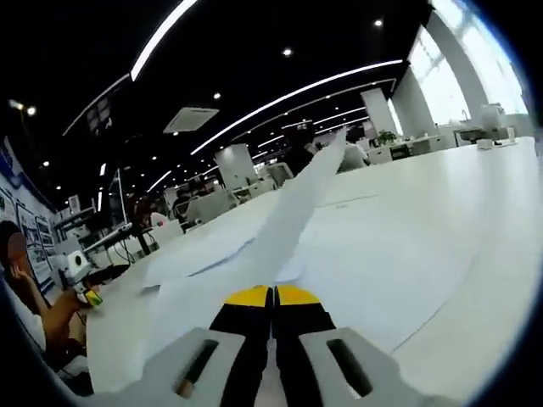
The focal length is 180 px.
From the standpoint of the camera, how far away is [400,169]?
535 millimetres

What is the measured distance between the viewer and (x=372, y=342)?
3.03 inches

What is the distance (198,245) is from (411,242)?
46.2 centimetres

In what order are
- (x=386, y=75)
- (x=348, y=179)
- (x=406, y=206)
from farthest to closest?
(x=386, y=75), (x=348, y=179), (x=406, y=206)

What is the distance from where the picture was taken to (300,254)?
23.9 cm

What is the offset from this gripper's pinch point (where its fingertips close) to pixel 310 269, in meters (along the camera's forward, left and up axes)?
(0.068, -0.034, -0.018)

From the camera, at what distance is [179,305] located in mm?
190

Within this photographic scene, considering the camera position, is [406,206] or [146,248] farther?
[146,248]

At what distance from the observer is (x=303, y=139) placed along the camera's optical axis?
6.260ft

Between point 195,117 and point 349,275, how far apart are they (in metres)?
3.763

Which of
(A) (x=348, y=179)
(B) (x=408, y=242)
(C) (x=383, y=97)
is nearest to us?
(B) (x=408, y=242)

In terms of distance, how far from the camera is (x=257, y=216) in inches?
23.05

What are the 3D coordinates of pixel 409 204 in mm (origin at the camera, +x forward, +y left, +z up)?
(246, -242, 2)

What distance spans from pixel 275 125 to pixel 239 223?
18.067 ft

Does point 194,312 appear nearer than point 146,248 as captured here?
Yes

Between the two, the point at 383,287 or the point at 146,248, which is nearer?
the point at 383,287

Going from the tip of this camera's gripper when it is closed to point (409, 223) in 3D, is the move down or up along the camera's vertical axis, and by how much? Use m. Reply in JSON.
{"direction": "up", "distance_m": 0.031}

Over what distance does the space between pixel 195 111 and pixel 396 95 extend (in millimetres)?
6169

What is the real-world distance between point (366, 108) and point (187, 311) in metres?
6.035

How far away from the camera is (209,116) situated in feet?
10.754

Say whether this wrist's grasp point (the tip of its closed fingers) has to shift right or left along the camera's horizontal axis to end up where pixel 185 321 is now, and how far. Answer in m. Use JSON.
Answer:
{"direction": "left", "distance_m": 0.108}

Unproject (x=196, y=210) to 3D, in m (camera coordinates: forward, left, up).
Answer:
(2.931, 1.313, -0.080)

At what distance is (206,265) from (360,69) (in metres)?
4.563

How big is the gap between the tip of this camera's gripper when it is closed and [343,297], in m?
0.057

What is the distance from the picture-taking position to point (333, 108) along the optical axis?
5.214 metres

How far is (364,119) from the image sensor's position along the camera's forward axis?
495.1cm

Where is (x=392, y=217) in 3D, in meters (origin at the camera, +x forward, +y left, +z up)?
(0.235, -0.190, -0.018)
